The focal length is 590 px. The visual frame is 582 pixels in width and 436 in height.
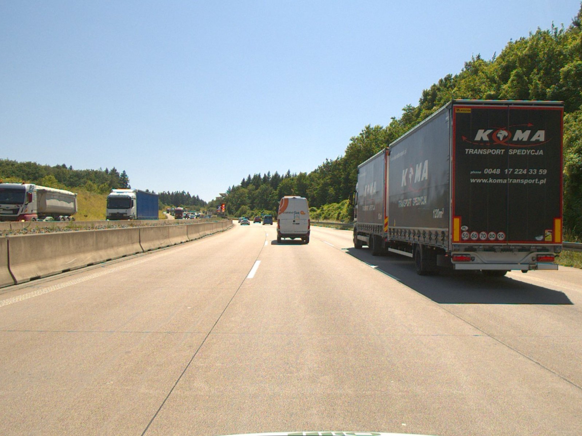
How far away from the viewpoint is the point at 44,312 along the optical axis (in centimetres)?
954

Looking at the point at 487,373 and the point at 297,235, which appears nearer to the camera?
the point at 487,373

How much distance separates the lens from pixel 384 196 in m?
21.0

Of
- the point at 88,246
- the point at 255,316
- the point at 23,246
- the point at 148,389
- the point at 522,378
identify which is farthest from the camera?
the point at 88,246

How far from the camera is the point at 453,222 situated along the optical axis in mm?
12959

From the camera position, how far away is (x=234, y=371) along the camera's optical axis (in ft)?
19.6

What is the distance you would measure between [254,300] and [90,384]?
5824 mm

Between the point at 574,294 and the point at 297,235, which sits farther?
the point at 297,235

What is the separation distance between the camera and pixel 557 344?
7385mm

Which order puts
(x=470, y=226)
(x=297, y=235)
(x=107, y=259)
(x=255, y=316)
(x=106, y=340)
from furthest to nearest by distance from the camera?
(x=297, y=235)
(x=107, y=259)
(x=470, y=226)
(x=255, y=316)
(x=106, y=340)

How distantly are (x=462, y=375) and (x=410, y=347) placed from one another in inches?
51.8

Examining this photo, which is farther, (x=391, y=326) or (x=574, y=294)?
(x=574, y=294)

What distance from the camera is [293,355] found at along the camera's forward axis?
668 cm

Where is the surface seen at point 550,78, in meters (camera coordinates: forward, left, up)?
(35.93, -16.01, 8.23)

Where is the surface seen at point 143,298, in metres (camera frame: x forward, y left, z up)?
(11.28, 2.82, -1.47)

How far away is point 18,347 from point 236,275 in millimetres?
8938

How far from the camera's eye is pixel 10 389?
540cm

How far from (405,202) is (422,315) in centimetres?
882

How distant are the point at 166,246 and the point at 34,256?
15.5m

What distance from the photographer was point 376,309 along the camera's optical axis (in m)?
10.1

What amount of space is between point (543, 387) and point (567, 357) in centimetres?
154

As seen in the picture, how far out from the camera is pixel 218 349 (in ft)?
22.9

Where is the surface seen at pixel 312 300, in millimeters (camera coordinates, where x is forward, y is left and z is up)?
(11279, -415, -1516)
